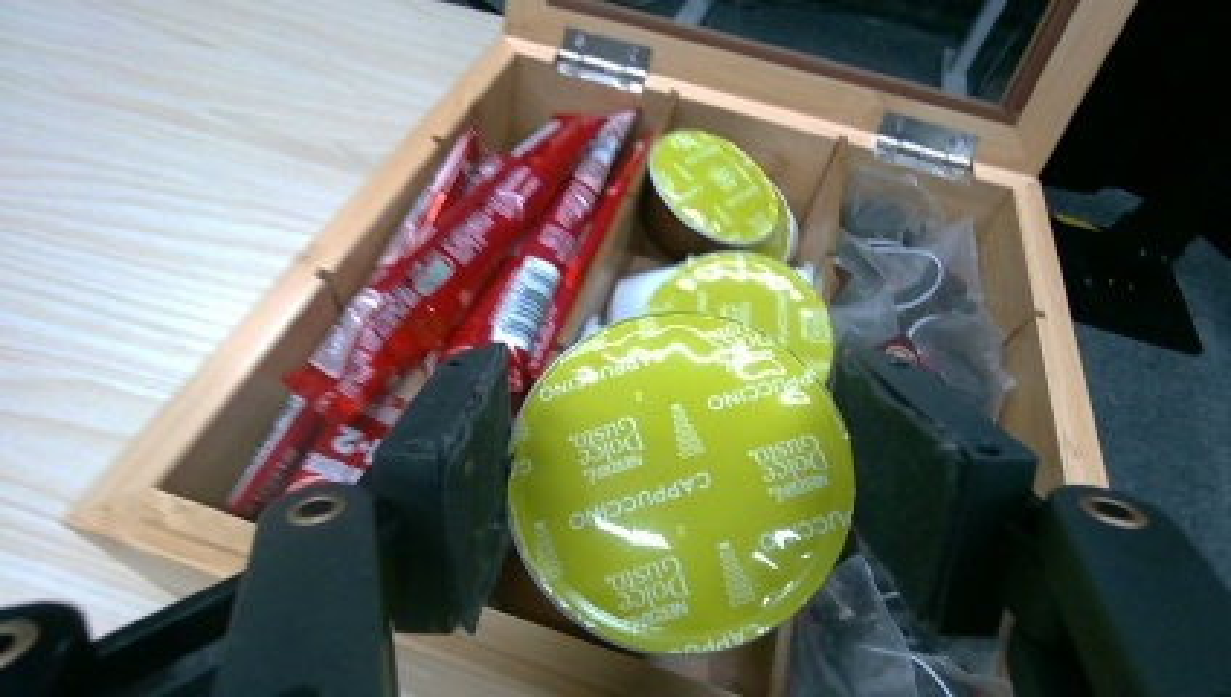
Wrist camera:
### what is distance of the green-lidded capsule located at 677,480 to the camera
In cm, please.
8.0 cm.

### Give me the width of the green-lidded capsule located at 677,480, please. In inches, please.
Best guess: 1.8 in.

